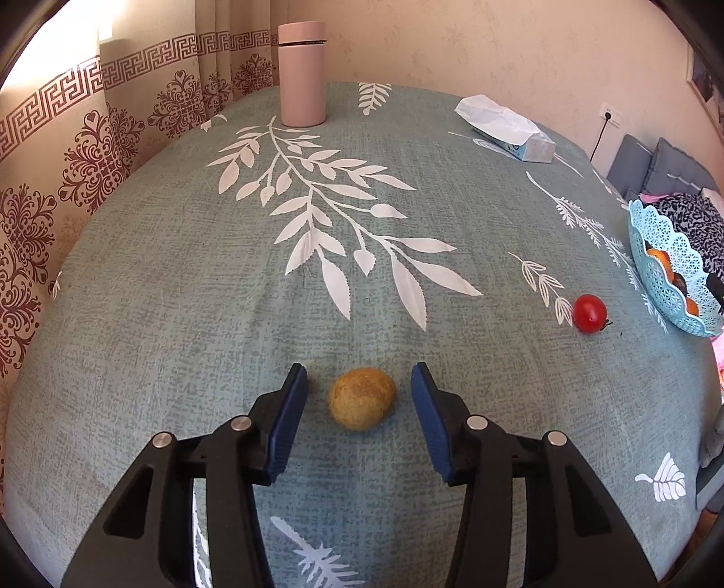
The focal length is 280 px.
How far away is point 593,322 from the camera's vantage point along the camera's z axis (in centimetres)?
14.2

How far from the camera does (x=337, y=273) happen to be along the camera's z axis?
0.170m

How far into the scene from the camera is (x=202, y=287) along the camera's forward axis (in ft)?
0.504

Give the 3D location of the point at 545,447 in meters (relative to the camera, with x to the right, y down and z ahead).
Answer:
(0.055, 0.044, 0.060)

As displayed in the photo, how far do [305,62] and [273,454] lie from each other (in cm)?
39.7

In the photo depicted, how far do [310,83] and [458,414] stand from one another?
39.3 centimetres

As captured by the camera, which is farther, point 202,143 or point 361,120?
point 361,120

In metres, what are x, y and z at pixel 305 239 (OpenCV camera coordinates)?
(-0.036, -0.040, 0.184)

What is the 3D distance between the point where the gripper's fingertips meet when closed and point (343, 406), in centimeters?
3.0

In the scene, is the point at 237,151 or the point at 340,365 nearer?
the point at 340,365

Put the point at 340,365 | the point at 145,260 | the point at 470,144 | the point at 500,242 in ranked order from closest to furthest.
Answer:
1. the point at 340,365
2. the point at 145,260
3. the point at 500,242
4. the point at 470,144

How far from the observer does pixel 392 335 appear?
0.471ft

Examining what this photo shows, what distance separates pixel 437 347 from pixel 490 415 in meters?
0.047

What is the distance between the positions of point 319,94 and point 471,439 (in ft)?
1.342

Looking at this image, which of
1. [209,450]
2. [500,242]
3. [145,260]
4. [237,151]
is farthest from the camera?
[237,151]

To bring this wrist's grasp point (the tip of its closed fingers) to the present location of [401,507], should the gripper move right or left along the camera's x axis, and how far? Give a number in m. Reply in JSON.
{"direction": "right", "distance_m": 0.018}

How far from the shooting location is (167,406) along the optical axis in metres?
0.105

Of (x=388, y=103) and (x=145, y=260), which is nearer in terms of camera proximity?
(x=145, y=260)

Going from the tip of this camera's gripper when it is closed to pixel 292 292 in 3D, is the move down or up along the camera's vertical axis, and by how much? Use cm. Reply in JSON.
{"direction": "up", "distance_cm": 3.8}

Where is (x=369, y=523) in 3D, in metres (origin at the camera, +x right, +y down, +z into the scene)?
(0.004, 0.092, 0.087)

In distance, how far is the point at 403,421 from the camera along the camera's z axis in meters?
0.116

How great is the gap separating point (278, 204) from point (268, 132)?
16.4 centimetres

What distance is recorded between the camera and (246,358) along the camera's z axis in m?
0.129

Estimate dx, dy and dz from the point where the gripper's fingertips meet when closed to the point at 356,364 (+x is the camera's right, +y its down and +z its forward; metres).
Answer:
(-0.001, -0.002, 0.003)

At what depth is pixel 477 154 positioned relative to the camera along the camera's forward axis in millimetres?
307

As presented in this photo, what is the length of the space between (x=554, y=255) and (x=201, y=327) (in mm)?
276

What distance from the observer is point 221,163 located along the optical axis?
241 mm
